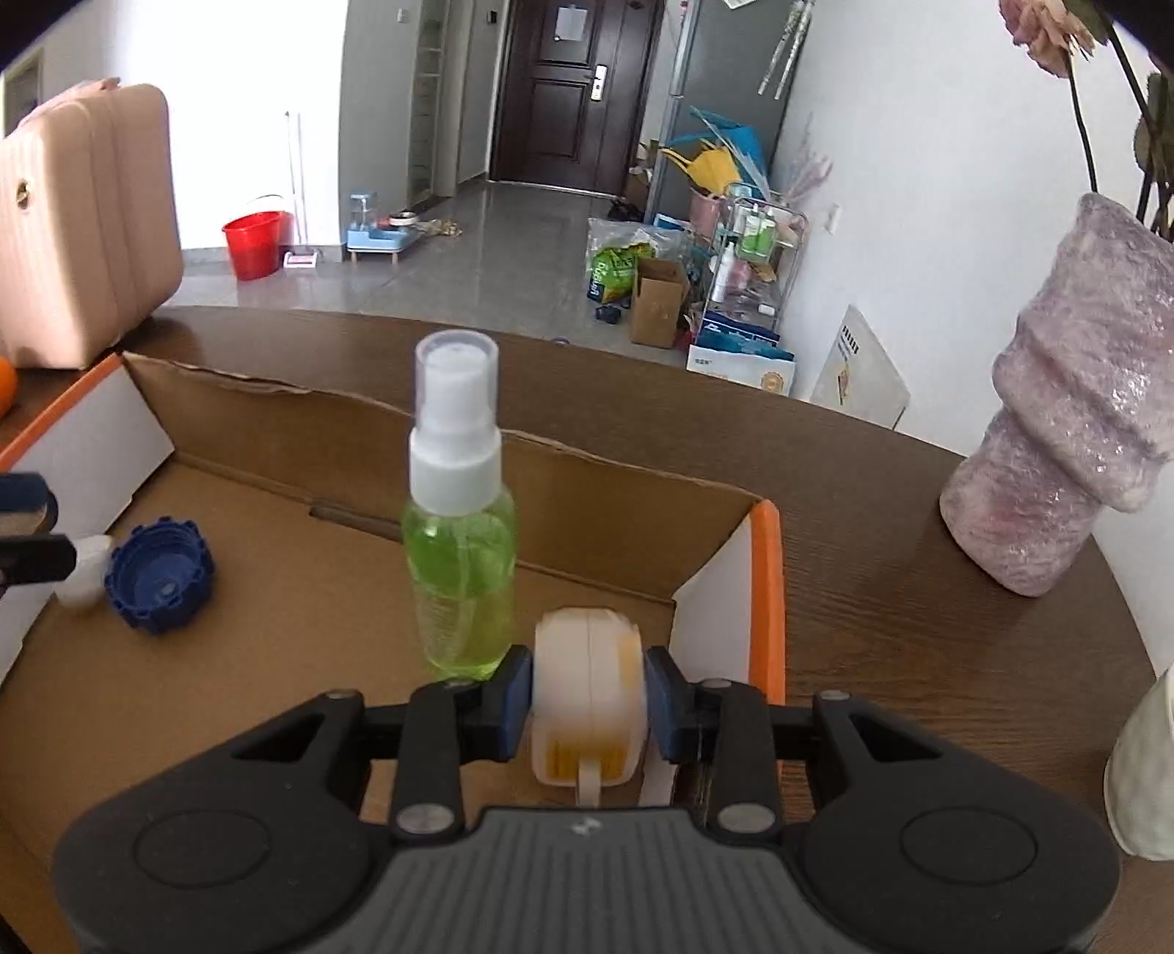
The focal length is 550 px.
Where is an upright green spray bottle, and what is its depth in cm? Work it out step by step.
Location: (461, 544)
Opposite edges: (407, 505), (514, 505)
Size in the image = 514 - 407 = 107 px
Real size ≈ 2.8 cm
Distance from the camera = focal length · real size / size in the image = 550 · 2.8 / 107 = 14.4 cm
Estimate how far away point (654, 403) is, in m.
0.343
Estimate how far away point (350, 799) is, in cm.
7.0
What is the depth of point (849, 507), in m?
0.302
